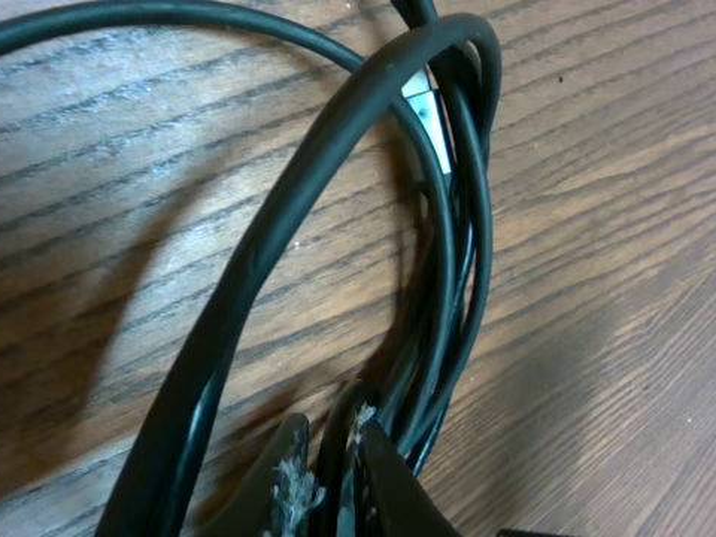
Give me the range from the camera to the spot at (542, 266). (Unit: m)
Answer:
~0.169 metres
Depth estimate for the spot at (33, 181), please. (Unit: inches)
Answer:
~3.3 inches
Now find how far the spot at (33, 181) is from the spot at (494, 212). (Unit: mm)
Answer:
~122 millimetres
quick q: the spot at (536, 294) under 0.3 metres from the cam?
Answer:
Yes
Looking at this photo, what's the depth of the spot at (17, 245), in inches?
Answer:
~3.3 inches
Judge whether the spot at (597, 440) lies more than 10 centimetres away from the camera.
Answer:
Yes
